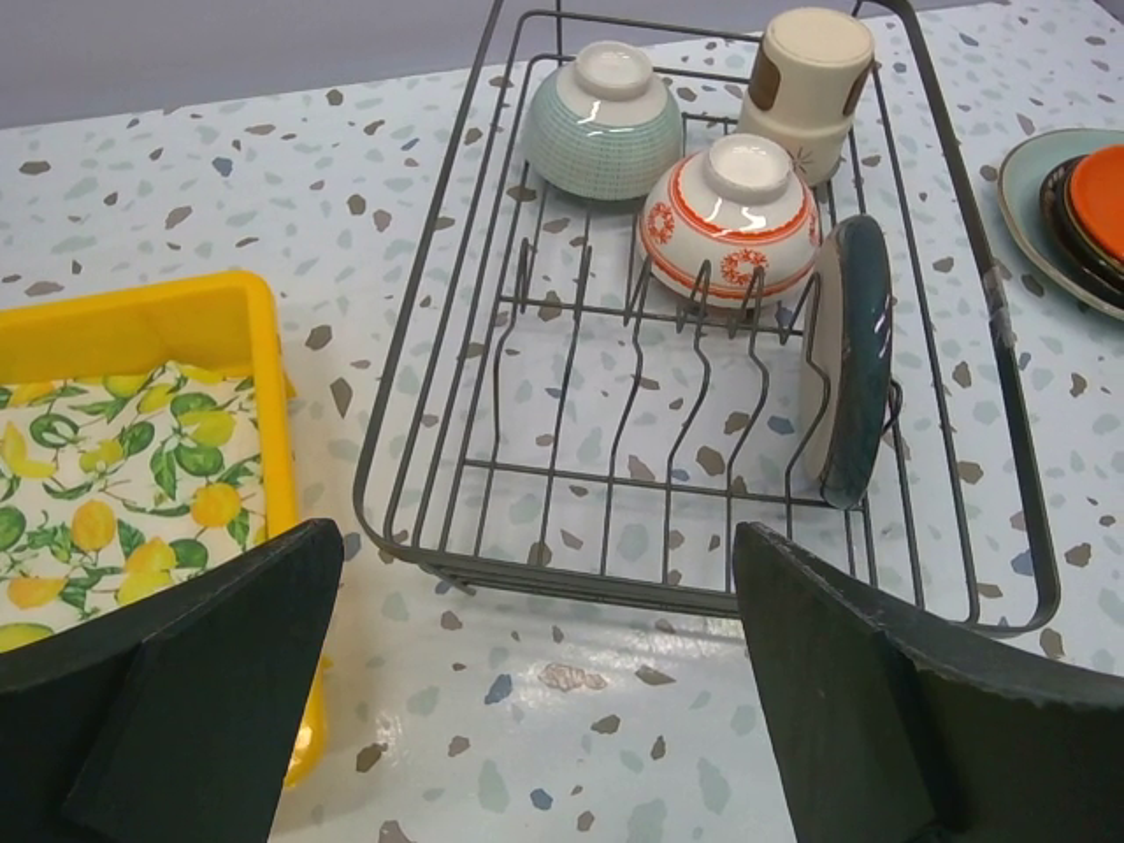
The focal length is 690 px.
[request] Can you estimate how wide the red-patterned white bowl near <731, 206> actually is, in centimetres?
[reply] Around 10.2 centimetres, I'd say.
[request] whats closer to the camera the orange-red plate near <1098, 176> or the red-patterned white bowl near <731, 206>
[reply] The red-patterned white bowl.
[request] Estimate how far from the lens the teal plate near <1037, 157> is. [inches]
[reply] The teal plate near <1037, 157> sits about 19.6 inches away.
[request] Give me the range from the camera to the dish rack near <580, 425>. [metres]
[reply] I'd estimate 0.387 metres.
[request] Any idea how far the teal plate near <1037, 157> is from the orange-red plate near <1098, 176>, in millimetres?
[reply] Roughly 51 millimetres in a straight line.
